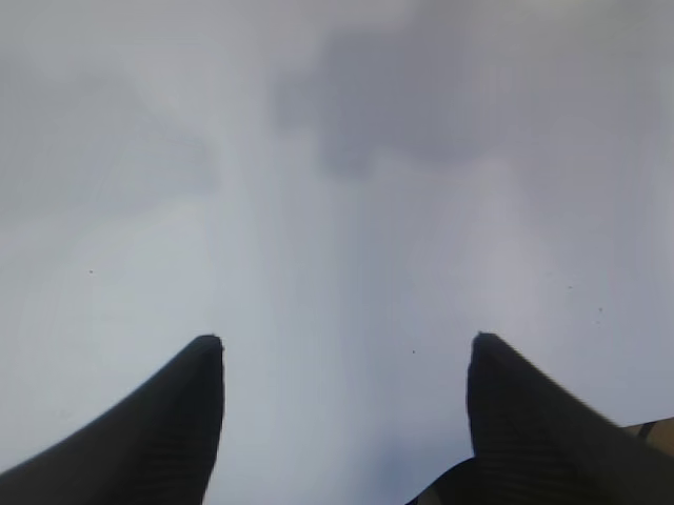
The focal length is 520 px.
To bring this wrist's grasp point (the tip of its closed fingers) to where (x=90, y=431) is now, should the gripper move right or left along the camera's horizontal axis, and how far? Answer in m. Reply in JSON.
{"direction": "left", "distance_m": 0.040}

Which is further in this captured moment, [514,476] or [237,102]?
[237,102]

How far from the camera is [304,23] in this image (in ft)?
0.796

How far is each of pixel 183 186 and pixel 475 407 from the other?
177 millimetres

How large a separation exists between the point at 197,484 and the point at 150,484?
0.026 meters

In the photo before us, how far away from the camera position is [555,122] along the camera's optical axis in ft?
0.871

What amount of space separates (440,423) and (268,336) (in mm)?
103

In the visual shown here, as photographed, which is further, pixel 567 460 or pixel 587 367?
pixel 587 367

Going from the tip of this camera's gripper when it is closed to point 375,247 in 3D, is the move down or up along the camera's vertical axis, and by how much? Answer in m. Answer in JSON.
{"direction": "up", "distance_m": 0.025}

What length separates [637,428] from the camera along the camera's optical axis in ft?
0.970

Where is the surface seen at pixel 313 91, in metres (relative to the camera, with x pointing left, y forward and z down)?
(0.011, 0.247, -0.069)

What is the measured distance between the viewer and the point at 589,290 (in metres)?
0.279

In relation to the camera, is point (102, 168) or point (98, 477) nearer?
point (98, 477)

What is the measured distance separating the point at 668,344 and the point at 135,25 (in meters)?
0.318

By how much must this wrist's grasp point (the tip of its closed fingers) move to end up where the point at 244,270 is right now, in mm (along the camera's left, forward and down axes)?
(47, 133, -14)

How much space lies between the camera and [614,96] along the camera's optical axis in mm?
268

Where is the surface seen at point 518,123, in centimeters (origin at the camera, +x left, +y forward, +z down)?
(-9.2, 26.3, -5.6)

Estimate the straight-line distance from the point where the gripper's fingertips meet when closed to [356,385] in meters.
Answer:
0.153

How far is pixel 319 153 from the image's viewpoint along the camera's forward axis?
9.90 inches

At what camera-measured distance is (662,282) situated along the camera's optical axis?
11.20 inches

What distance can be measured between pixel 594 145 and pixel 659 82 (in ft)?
0.155

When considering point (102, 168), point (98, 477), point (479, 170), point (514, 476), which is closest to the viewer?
point (98, 477)

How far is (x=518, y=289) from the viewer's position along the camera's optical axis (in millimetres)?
273

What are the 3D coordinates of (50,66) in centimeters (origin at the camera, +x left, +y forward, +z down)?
(12.6, 23.0, -7.4)

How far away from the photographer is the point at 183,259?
0.816 feet

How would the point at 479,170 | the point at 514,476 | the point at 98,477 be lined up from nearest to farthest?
the point at 98,477
the point at 514,476
the point at 479,170

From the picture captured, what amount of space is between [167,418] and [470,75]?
223 mm
